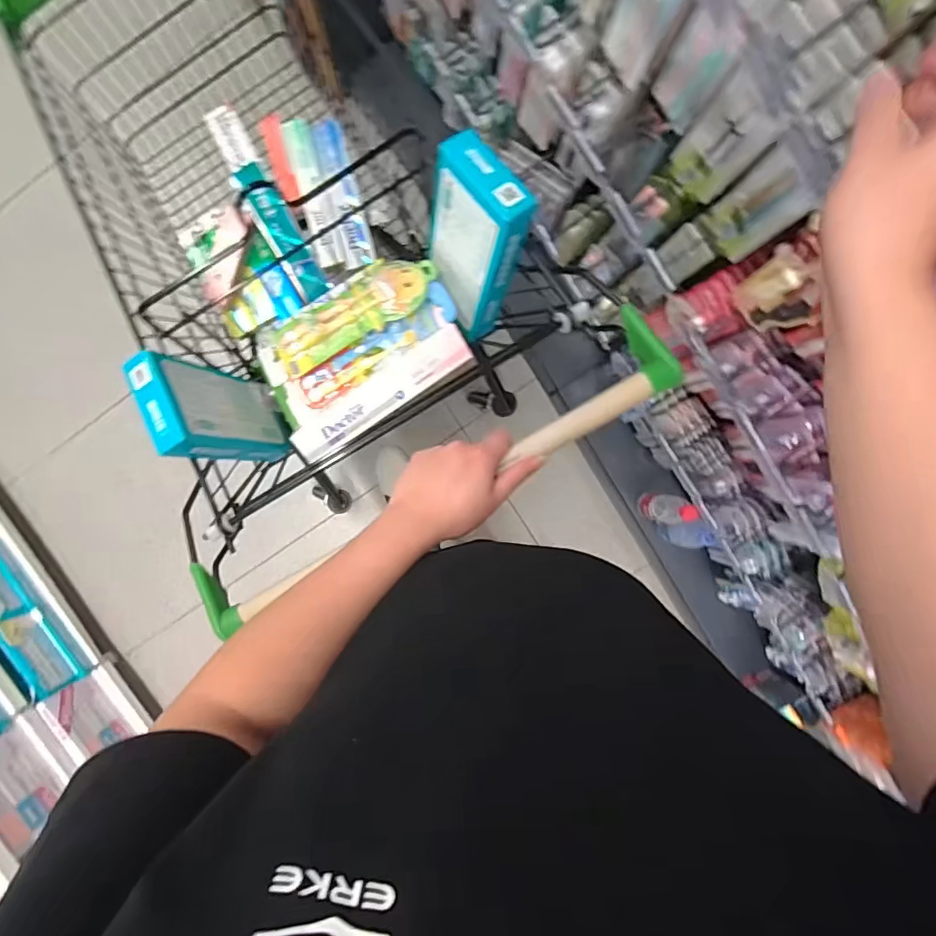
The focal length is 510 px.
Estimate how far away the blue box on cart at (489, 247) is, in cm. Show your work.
Opposite edges: (490, 146), (470, 341)
Real size ≈ 23.5 cm
Size in the image = √((490 - 470)² + (341 - 146)²) = 196 px
Depth = focal length × real size / size in the image = 510 × 23.5 / 196 = 61.1 cm
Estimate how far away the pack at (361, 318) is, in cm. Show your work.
Opposite edges: (275, 358), (431, 268)
Real size ≈ 22.6 cm
Size in the image = √((431 - 275)² + (358 - 268)²) = 180 px
Depth = focal length × real size / size in the image = 510 × 22.6 / 180 = 64.0 cm
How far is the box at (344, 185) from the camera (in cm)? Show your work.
Opposite edges: (324, 118), (363, 266)
Real size ≈ 26.3 cm
Size in the image = √((363 - 324)² + (266 - 118)²) = 153 px
Depth = focal length × real size / size in the image = 510 × 26.3 / 153 = 87.7 cm
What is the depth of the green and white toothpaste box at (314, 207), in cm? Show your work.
Opposite edges: (294, 119), (334, 266)
Real size ≈ 26.0 cm
Size in the image = √((334 - 294)² + (266 - 119)²) = 152 px
Depth = focal length × real size / size in the image = 510 × 26.0 / 152 = 87.2 cm
